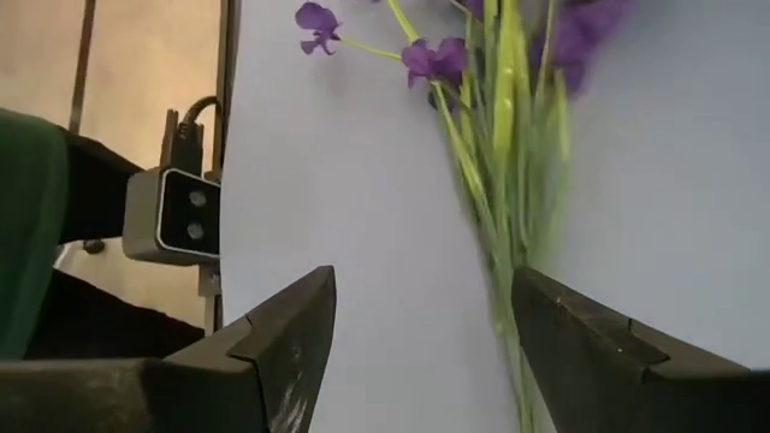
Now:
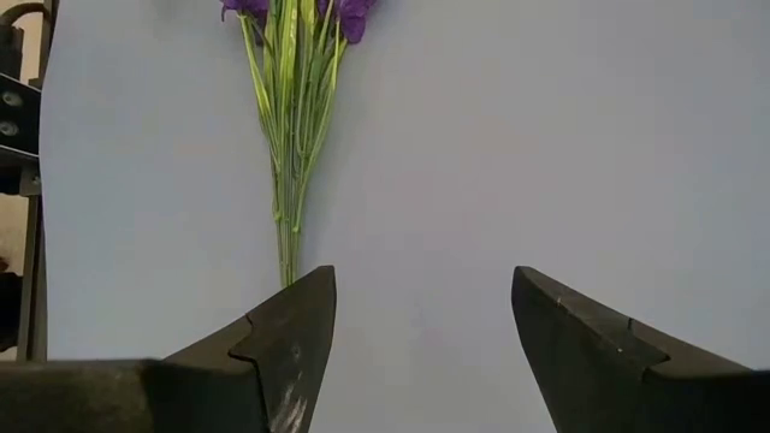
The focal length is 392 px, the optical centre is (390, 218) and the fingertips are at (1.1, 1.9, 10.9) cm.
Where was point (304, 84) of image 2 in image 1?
[525, 155]
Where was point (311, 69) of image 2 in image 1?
[531, 136]
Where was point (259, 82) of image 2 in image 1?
[466, 159]
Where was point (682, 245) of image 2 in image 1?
out of view
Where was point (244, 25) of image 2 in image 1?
[440, 92]
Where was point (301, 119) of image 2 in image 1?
[525, 198]
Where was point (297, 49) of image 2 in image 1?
[514, 115]
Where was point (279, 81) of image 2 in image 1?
[493, 153]
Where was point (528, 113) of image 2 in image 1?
out of view
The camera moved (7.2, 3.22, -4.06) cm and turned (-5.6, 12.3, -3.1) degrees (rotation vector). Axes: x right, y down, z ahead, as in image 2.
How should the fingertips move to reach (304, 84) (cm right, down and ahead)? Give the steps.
Same point in image 1: (525, 155)
Lens distortion: small
Without the rotation = (525, 155) rotated by (5.6, -12.3, 3.1) degrees = (442, 124)
Shift in x = 442 - 304 = 138 px
Pixels from centre = 442 - 390 = 52 px
Depth = (focal length * move right - pixels from centre * move ahead) / shift = (392 * 7.2 - 52 * (-4.06)) / 138 = (2822.4 - (-211.12)) / 138 = 3033.52 / 138 = 22.0 cm
Right of the camera = (x - centre x) * depth / focal length = (304 - 390) * 22.0 / 392 = -4.8 cm
Down from the camera = (y - centre y) * depth / focal length = (84 - 218) * 22.0 / 392 = -7.5 cm
From the fingertips = (right, down, depth) - fingertips = (-4.8, -7.5, 22.0) - (1.1, 1.9, 10.9) = (-5.9, -9.4, 11.1) cm
Is that point where the fingertips would close? no
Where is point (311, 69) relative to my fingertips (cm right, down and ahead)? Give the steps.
Same point in image 1: (531, 136)
Lens distortion: small
Without the rotation = (531, 136) rotated by (5.6, -12.3, 3.1) degrees = (449, 106)
Shift in x = 449 - 311 = 138 px
Pixels from centre = 449 - 390 = 59 px
Depth = (focal length * move right - pixels from centre * move ahead) / shift = (392 * 7.2 - 59 * (-4.06)) / 138 = (2822.4 - (-239.54)) / 138 = 3061.94 / 138 = 22.2 cm
Right of the camera = (x - centre x) * depth / focal length = (311 - 390) * 22.2 / 392 = -4.5 cm
Down from the camera = (y - centre y) * depth / focal length = (69 - 218) * 22.2 / 392 = -8.4 cm
From the fingertips = (right, down, depth) - fingertips = (-4.5, -8.4, 22.2) - (1.1, 1.9, 10.9) = (-5.6, -10.3, 11.3) cm
Is that point where the fingertips would close? no
